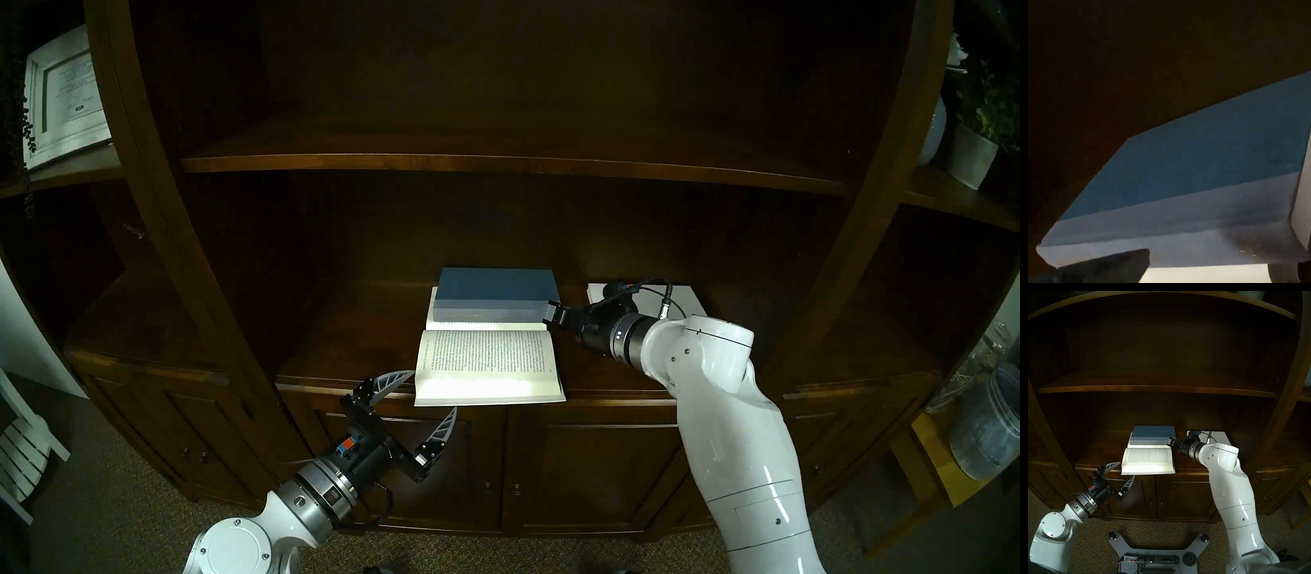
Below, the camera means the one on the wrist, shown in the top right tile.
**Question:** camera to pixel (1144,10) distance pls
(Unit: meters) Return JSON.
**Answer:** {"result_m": 0.259}

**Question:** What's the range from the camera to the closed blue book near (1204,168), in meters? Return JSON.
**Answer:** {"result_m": 0.206}

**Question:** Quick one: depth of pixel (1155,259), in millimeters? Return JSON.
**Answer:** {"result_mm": 190}

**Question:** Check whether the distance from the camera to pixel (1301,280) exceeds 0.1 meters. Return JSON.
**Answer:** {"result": true}

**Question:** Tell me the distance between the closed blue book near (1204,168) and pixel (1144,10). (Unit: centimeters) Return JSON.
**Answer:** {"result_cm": 14.3}

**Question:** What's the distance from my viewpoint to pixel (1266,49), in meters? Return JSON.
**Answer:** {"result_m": 0.235}

